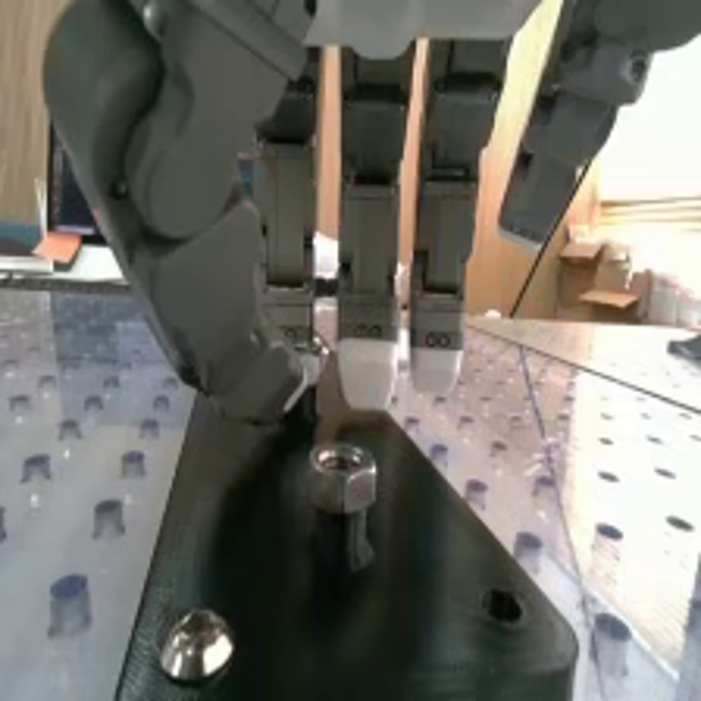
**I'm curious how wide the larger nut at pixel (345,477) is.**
1.1 centimetres

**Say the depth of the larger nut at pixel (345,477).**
7.6 centimetres

